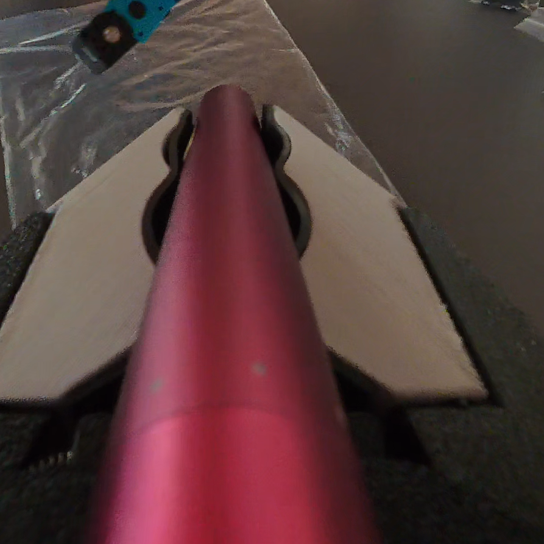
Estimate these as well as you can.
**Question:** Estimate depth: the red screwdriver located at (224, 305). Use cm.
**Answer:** 6.1

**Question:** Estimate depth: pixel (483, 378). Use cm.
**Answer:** 7.2

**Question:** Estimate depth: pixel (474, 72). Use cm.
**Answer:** 26.5

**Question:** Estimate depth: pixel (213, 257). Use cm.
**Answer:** 6.8

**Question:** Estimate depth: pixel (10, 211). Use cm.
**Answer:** 22.6

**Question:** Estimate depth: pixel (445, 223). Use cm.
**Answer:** 22.7

